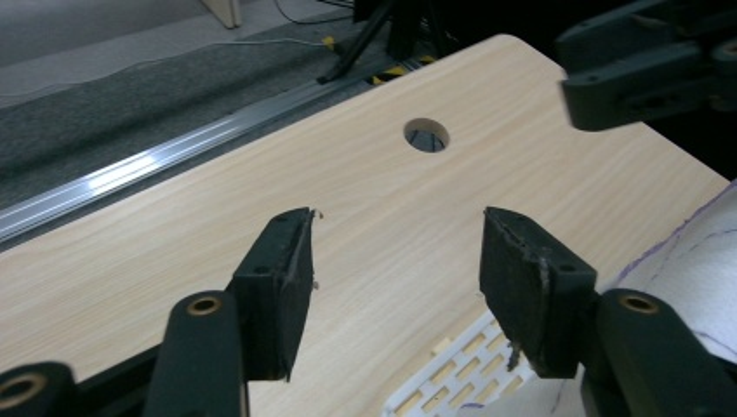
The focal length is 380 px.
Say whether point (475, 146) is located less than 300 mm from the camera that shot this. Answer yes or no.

no

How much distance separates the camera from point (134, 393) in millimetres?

63

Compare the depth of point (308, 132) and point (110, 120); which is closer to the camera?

point (308, 132)

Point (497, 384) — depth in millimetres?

252

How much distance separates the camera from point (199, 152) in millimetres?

1126

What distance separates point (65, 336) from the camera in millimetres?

243

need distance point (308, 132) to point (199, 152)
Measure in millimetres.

881

